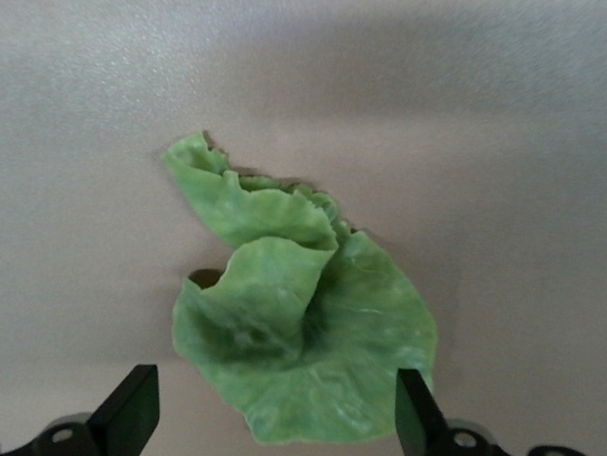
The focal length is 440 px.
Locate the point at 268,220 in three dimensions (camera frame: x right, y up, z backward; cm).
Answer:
(-1.2, 0.3, -15.1)

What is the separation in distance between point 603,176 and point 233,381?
169 mm

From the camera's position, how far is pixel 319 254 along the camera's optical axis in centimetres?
14.9

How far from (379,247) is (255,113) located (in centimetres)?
6.5

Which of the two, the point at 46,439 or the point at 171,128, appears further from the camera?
the point at 171,128

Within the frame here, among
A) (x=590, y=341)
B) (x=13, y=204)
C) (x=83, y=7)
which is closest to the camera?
(x=83, y=7)

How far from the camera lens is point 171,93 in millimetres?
151

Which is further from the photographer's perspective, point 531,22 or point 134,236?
point 134,236

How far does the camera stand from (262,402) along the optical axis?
193 mm

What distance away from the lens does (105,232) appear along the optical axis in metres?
0.169

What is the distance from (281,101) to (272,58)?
14 millimetres

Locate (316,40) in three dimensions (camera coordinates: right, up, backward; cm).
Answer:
(0.4, 6.3, -14.5)

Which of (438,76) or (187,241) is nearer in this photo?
(438,76)

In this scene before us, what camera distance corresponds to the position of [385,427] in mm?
193

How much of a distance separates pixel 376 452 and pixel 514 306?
0.317 feet

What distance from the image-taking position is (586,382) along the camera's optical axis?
194 millimetres

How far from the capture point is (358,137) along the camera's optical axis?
15.6 cm

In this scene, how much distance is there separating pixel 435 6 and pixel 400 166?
54mm

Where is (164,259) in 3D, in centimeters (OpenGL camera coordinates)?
(-5.6, -1.2, -17.3)

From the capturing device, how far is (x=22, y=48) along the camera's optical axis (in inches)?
5.74

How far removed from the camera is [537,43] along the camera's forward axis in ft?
0.475

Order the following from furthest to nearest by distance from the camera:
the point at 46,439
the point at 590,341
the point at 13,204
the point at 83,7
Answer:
the point at 590,341, the point at 13,204, the point at 83,7, the point at 46,439

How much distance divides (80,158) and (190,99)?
0.156ft
